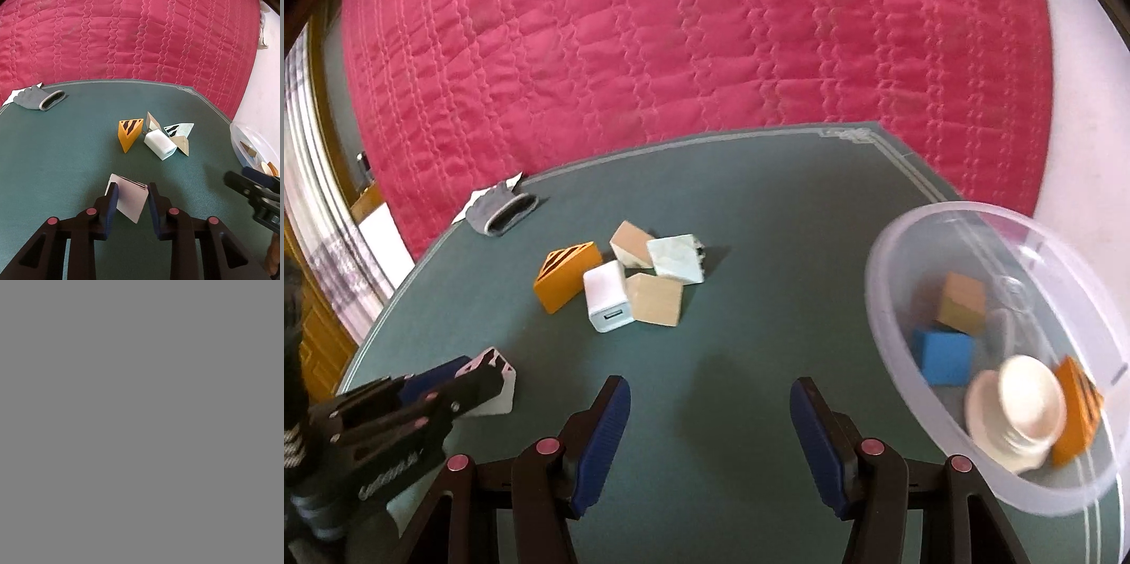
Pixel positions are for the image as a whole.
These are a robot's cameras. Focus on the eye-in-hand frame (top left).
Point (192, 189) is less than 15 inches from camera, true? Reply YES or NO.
YES
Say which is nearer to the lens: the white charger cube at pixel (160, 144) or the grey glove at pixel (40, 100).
The white charger cube
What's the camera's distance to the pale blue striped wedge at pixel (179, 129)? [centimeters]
Around 20.7 centimeters
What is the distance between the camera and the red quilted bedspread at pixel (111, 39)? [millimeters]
Around 357 millimeters
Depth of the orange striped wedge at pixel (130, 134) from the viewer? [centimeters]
Around 17.6 centimeters
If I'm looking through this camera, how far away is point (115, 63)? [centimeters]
Around 42.1 centimeters
